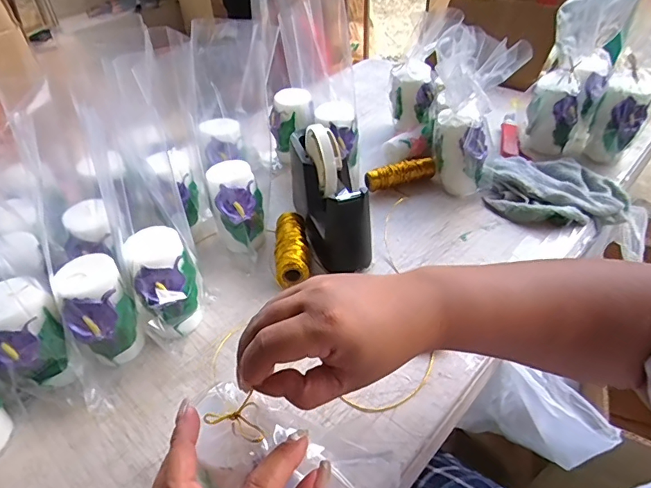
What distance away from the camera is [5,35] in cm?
58.8

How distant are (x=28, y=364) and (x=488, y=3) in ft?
3.11

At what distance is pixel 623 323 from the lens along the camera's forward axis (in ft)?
0.98

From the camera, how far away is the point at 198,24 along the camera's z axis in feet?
1.66

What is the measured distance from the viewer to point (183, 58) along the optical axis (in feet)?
1.72

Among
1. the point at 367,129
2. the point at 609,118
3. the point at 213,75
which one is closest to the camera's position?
the point at 213,75

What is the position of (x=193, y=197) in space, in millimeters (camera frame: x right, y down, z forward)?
(-164, -57, 565)

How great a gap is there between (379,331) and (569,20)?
0.59 metres

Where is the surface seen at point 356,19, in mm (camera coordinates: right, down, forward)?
(163, -1184, 2443)

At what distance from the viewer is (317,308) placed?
25.0 centimetres

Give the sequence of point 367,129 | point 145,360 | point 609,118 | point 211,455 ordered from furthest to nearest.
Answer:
point 367,129 > point 609,118 > point 145,360 > point 211,455

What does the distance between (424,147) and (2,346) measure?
22.44 inches

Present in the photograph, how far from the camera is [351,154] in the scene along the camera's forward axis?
0.66 meters

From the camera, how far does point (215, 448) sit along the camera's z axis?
27.9 centimetres

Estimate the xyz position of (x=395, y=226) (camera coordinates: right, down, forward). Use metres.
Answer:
(0.088, -0.022, 0.586)

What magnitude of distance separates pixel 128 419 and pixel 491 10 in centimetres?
92.8

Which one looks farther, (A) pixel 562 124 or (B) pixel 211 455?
(A) pixel 562 124

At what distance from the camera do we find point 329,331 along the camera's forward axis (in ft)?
0.80

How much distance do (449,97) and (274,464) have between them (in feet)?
1.53

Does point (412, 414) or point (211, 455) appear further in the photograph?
point (412, 414)

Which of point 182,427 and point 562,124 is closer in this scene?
point 182,427

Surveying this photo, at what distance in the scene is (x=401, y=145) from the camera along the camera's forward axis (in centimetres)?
69.0

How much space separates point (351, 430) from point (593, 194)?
1.434ft
